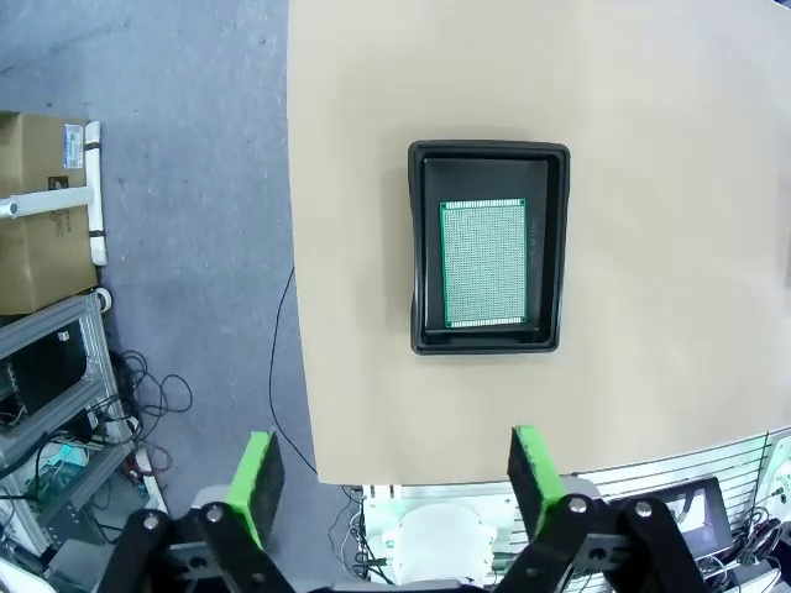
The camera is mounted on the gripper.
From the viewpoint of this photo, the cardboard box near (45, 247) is 40.4 inches away.
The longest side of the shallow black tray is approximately 7.4 inches.
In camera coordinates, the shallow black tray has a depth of 15.1 inches.
